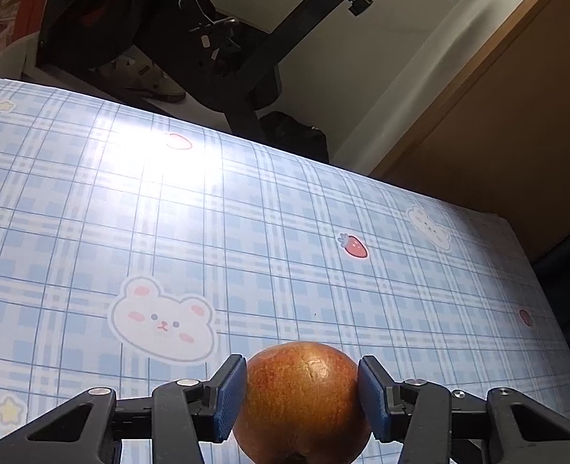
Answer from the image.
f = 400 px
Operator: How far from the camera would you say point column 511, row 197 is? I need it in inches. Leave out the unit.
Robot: 22.1
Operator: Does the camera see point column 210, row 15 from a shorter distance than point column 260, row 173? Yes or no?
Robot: no
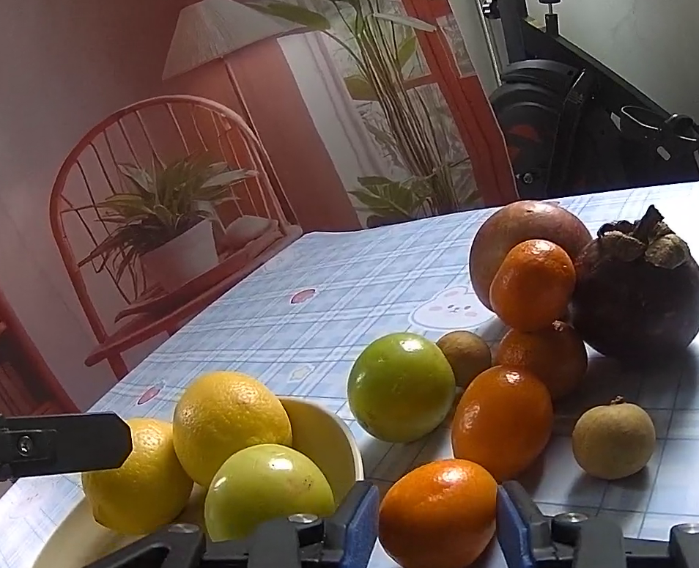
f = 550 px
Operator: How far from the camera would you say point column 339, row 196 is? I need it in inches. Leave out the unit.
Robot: 41.2
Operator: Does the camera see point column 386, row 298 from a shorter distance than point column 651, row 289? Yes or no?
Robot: no
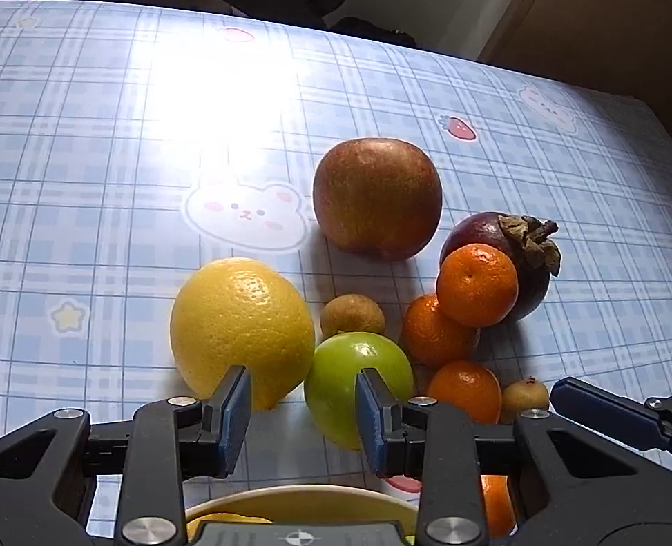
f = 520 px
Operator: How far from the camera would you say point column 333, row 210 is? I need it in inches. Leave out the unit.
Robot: 9.5
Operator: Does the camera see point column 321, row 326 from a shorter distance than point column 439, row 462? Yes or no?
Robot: no
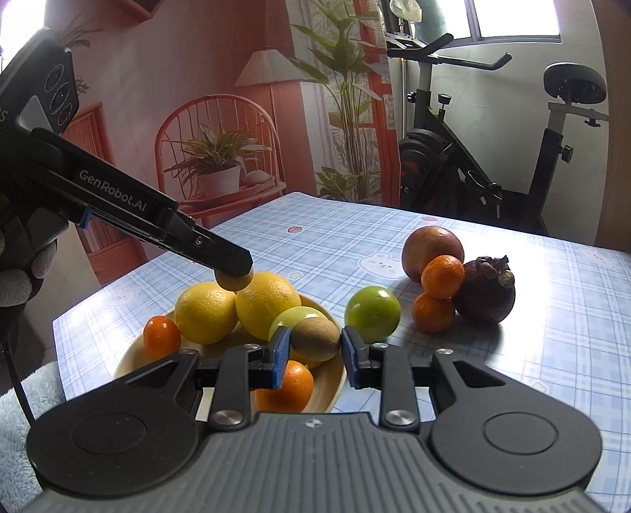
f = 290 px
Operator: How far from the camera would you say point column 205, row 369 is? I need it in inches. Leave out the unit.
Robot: 3.4
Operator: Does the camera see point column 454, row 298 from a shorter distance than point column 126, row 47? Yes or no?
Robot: yes
